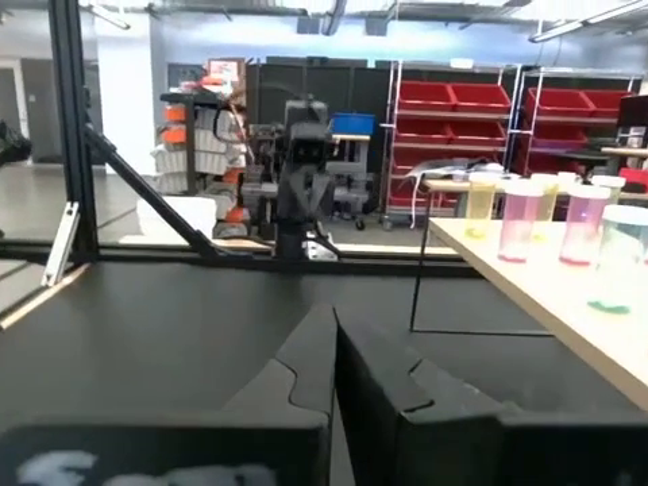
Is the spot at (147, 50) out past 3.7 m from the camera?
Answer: Yes
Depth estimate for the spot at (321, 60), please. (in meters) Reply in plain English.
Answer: From the lens, the spot at (321, 60) is about 4.52 m away.
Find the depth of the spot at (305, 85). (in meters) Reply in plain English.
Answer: Seen from the camera, the spot at (305, 85) lies at a depth of 4.54 m.
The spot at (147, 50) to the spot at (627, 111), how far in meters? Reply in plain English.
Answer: The distance from the spot at (147, 50) to the spot at (627, 111) is 4.73 m.
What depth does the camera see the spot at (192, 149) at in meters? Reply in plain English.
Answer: The estimated depth of the spot at (192, 149) from the camera is 2.61 m.
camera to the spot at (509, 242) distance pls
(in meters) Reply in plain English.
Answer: The spot at (509, 242) is at a depth of 0.37 m.
